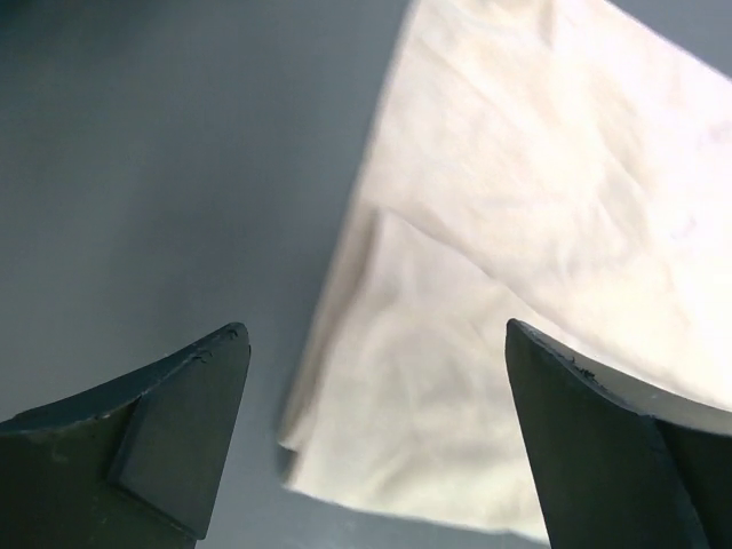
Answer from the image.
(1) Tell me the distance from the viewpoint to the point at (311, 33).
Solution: 0.224 m
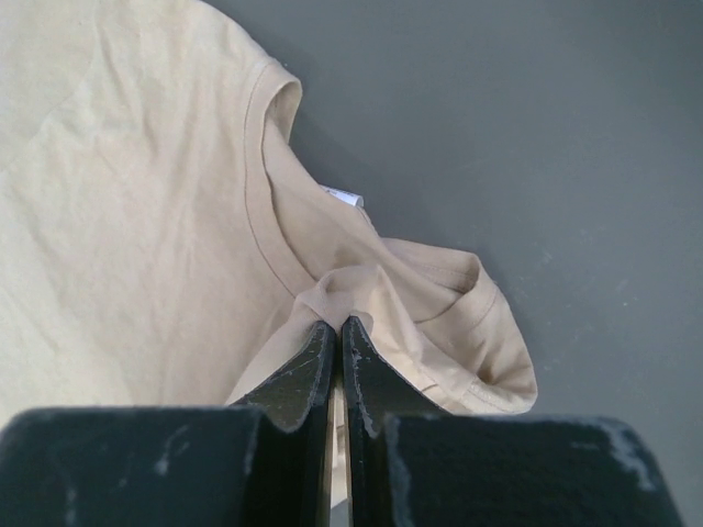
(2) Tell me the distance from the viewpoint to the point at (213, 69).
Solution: 0.259 m
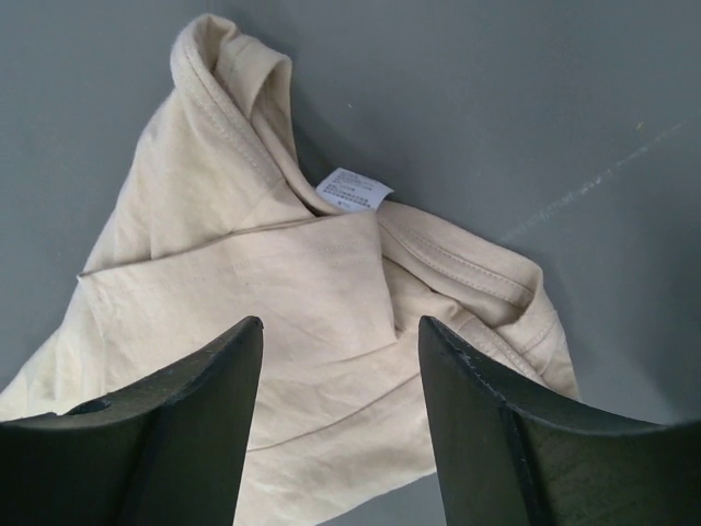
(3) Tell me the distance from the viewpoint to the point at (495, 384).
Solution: 0.088 m
